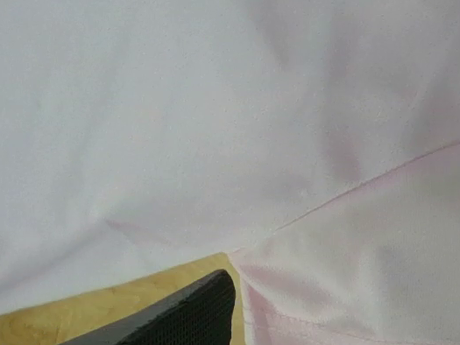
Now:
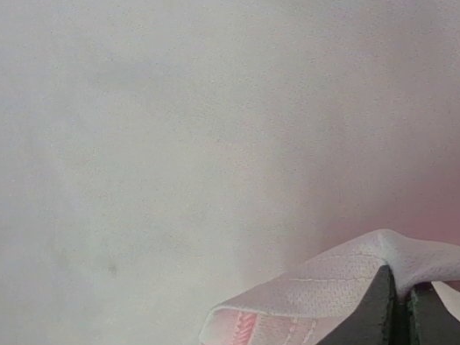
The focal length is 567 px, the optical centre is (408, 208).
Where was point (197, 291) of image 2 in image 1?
out of view
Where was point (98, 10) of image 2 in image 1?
out of view
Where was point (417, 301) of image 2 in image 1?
on the gripper
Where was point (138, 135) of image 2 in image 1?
out of view
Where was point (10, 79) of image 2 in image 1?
out of view
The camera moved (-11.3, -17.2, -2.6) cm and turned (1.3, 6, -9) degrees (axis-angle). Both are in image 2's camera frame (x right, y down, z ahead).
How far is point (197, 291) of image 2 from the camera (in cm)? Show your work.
In image 1: out of view, so can't triangulate
Depth ~ 27.0 cm
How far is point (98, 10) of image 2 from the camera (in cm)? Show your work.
In image 1: out of view, so can't triangulate
Depth ~ 24.8 cm
